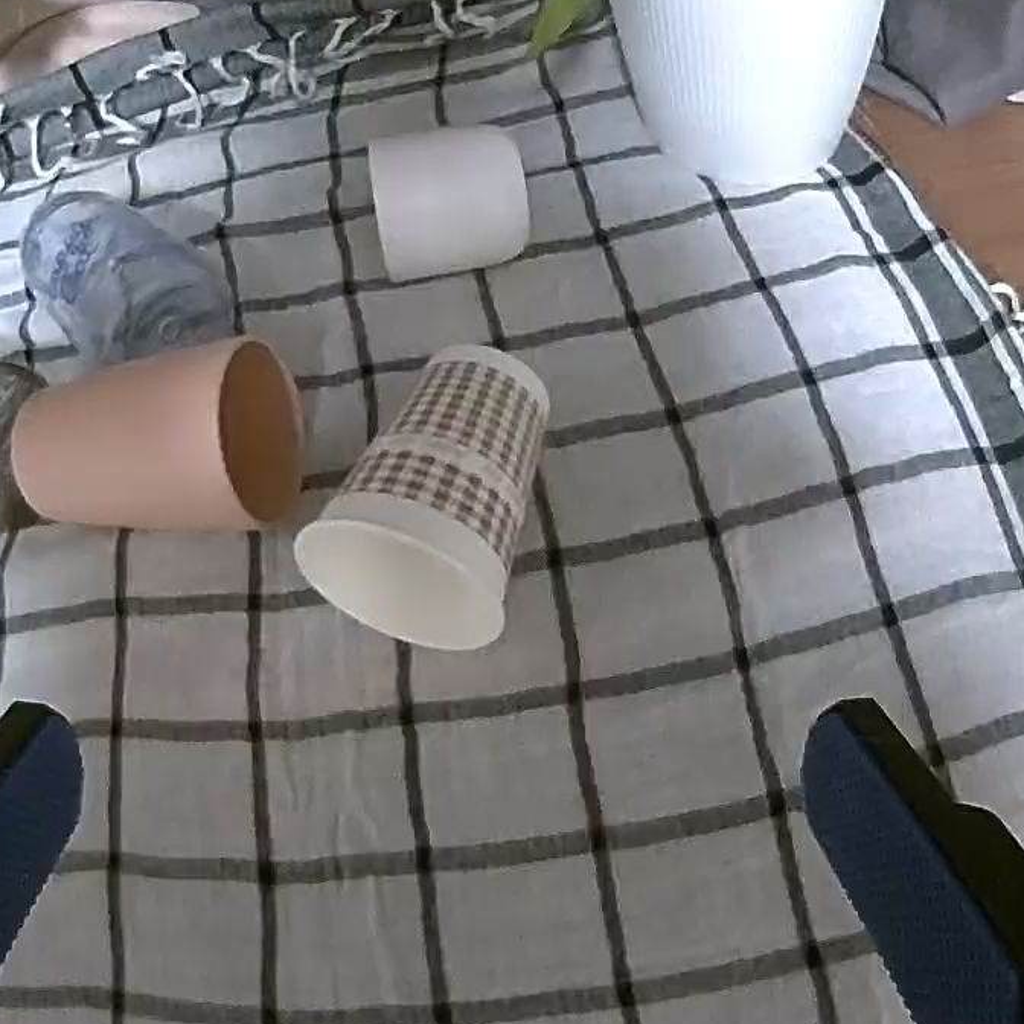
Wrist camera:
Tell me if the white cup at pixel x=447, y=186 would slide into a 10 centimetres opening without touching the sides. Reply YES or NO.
YES
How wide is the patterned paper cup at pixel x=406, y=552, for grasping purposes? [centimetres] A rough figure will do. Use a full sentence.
The estimated width of the patterned paper cup at pixel x=406, y=552 is 6 centimetres.
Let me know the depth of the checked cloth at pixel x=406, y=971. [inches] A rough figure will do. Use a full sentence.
The camera is separated from the checked cloth at pixel x=406, y=971 by 11 inches.
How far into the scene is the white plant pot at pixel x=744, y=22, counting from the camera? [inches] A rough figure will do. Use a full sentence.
The depth of the white plant pot at pixel x=744, y=22 is 14 inches.
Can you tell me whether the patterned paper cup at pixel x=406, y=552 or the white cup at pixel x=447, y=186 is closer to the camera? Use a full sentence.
Between the patterned paper cup at pixel x=406, y=552 and the white cup at pixel x=447, y=186, the lens is nearest to the patterned paper cup.
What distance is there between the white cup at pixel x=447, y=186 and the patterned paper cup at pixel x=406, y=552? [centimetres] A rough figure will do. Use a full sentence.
From the white cup at pixel x=447, y=186 to the patterned paper cup at pixel x=406, y=552 it is 17 centimetres.
